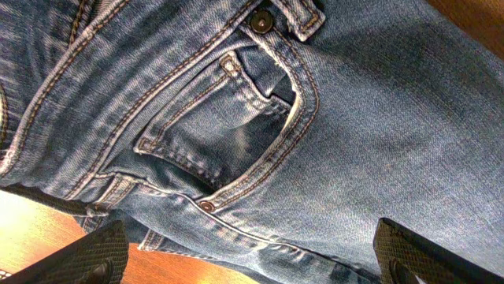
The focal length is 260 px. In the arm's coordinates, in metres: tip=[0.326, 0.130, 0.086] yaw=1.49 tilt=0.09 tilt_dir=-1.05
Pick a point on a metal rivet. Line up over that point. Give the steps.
Metal rivet: at (261, 20)
Going straight down, the gripper lands at: (262, 122)
Gap right in the image ≈ -0.002 m
Gap up in the image ≈ 0.066 m
Image right, in the arm's axes = (cos(yaw), sin(yaw)) = (cos(1.49), sin(1.49)) = (0.081, 0.997)
Image up, in the arm's axes = (-sin(yaw), cos(yaw)) = (-0.997, 0.081)
Move = gap right × image right + gap up × image up = -0.002 × (0.081, 0.997) + 0.066 × (-0.997, 0.081) = (-0.066, 0.003) m
Goal = tip + move = (0.326, 0.130) + (-0.066, 0.003) = (0.260, 0.133) m
Length of the move = √((-0.066)² + 0.003²) = 0.066 m
Lined up already (within 0.02 m)? 0.066 ≥ 0.02, so no
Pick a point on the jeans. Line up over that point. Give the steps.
Jeans: at (228, 135)
Going straight down, the gripper lands at: (262, 122)
Gap right in the image ≈ -0.025 m
Gap up in the image ≈ -0.012 m
Image right, in the arm's axes = (cos(yaw), sin(yaw)) = (cos(1.49), sin(1.49)) = (0.081, 0.997)
Image up, in the arm's axes = (-sin(yaw), cos(yaw)) = (-0.997, 0.081)
Move = gap right × image right + gap up × image up = -0.025 × (0.081, 0.997) + (-0.012) × (-0.997, 0.081) = (0.010, -0.026) m
Goal = tip + move = (0.326, 0.130) + (0.010, -0.026) = (0.336, 0.104) m
Length of the move = √(0.010² + (-0.026)²) = 0.028 m
Lined up already (within 0.02 m)? 0.028 ≥ 0.02, so no
